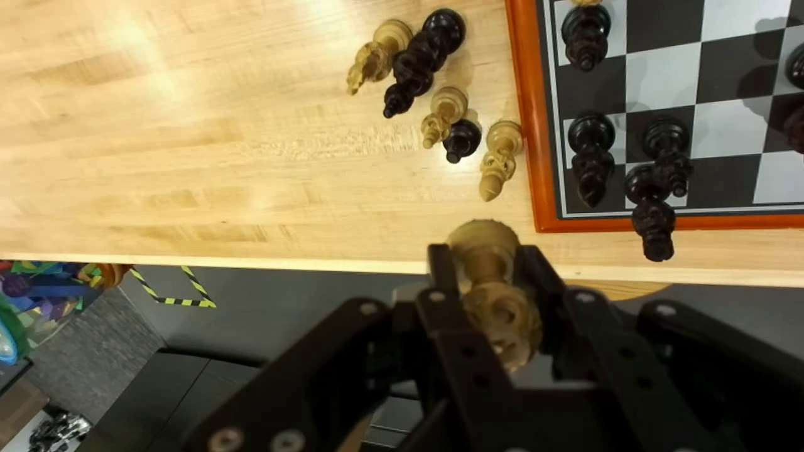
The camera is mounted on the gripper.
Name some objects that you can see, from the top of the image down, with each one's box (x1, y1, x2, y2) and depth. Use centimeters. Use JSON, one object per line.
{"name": "chess board", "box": [508, 0, 804, 232], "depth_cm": 27.7}
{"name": "black chess piece", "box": [562, 5, 611, 72], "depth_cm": 25.3}
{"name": "black chess piece", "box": [383, 9, 465, 118], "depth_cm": 31.3}
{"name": "black chess piece", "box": [568, 113, 616, 208], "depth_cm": 31.2}
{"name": "black chess piece", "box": [642, 117, 693, 197], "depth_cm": 29.9}
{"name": "black chess piece", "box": [443, 119, 482, 164], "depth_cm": 36.1}
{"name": "black chess piece", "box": [625, 164, 676, 262], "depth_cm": 28.9}

